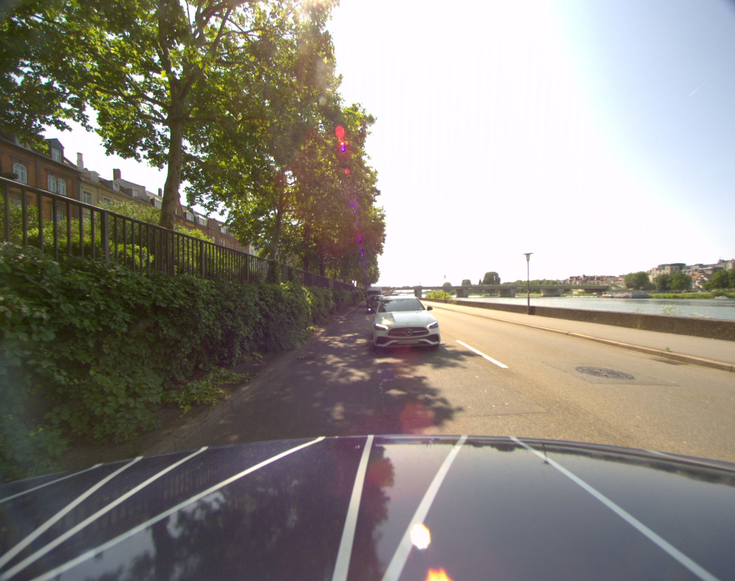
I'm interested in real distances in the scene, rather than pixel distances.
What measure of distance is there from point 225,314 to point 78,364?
230cm

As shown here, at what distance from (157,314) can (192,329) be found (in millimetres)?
643

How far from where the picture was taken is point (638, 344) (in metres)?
8.22

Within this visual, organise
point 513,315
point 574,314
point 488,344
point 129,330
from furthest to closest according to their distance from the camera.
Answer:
point 513,315 → point 574,314 → point 488,344 → point 129,330

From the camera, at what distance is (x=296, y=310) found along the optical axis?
913 centimetres

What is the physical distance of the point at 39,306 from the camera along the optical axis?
2525 mm

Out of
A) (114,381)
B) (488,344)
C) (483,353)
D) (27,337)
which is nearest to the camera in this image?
(27,337)

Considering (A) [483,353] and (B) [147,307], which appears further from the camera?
(A) [483,353]

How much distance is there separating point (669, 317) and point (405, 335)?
11120mm

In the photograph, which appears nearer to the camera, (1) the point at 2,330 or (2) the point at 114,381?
(1) the point at 2,330

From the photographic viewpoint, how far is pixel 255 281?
26.4ft

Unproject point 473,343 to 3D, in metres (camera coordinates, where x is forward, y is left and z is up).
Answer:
(8.82, -3.42, -1.71)

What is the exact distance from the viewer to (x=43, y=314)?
2657 mm

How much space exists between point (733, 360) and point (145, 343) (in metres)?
11.8

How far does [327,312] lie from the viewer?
1636 centimetres

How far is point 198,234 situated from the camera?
5031cm

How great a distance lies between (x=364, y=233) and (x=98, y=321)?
74.5 feet

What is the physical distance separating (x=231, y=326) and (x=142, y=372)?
5.90 feet

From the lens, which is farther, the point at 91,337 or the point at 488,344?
the point at 488,344

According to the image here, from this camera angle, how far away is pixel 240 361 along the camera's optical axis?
6226 millimetres

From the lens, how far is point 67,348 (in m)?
2.72

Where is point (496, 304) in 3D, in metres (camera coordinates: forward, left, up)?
(22.55, -10.62, -1.16)

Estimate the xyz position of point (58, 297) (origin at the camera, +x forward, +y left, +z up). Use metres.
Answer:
(2.63, 2.89, -0.07)
